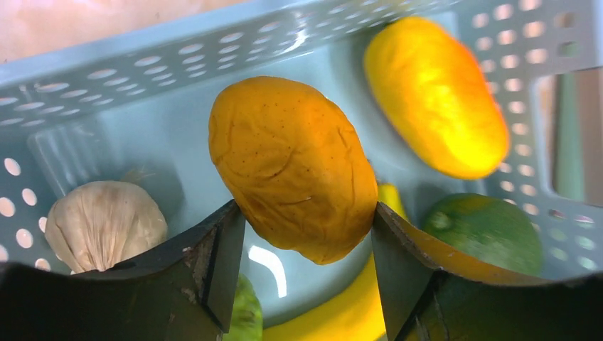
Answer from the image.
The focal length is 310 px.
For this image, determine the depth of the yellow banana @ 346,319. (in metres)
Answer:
0.194 metres
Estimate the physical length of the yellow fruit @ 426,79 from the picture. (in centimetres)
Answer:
10.7 centimetres
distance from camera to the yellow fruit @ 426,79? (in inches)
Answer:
6.4 inches
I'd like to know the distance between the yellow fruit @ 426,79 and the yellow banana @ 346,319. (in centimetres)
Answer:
15.1 centimetres
